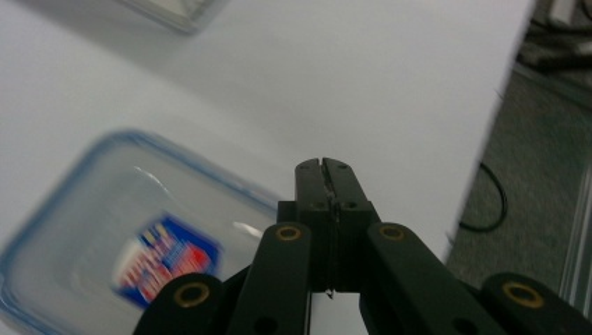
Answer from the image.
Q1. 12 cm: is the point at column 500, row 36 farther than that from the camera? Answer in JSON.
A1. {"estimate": true}

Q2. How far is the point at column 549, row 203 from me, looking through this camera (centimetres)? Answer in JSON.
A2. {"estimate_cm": 89.6}

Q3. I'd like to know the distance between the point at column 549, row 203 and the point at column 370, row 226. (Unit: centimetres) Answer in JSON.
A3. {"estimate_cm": 110.7}

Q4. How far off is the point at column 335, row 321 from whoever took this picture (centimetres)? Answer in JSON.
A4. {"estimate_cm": 18.0}

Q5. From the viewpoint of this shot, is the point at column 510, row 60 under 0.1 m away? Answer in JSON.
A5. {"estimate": false}

